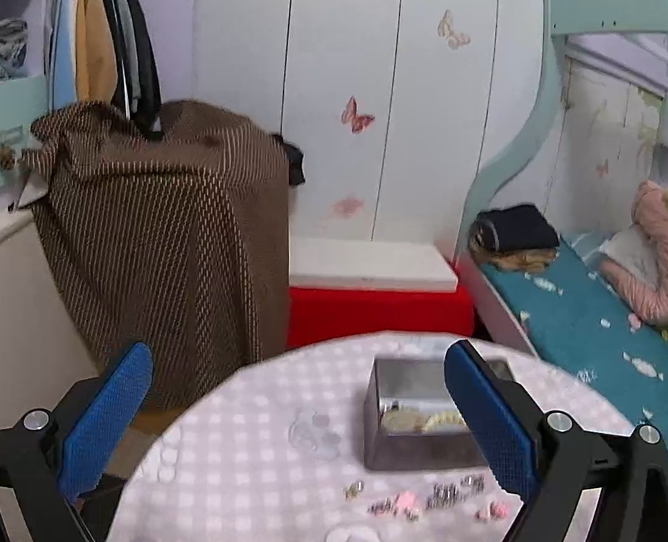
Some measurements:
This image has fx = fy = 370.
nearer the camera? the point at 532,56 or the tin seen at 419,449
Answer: the tin seen at 419,449
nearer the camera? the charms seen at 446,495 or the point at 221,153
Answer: the charms seen at 446,495
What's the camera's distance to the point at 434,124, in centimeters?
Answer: 130.4cm
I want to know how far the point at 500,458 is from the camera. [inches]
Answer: 3.0in
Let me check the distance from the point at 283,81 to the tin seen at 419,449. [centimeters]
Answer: 125.9cm
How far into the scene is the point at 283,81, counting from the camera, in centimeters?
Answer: 120.2cm
